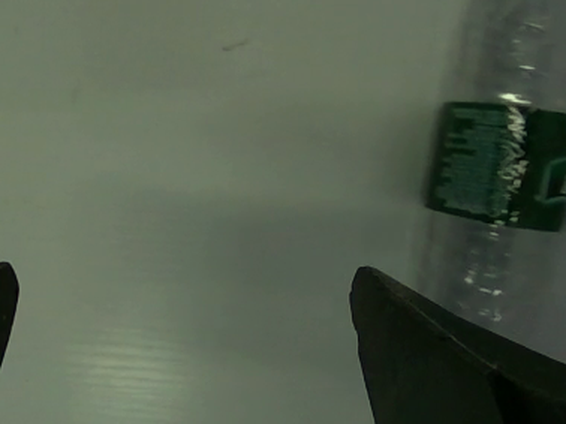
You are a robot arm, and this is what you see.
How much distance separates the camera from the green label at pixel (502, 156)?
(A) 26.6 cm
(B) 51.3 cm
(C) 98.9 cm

A

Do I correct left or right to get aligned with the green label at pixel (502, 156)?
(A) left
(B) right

B

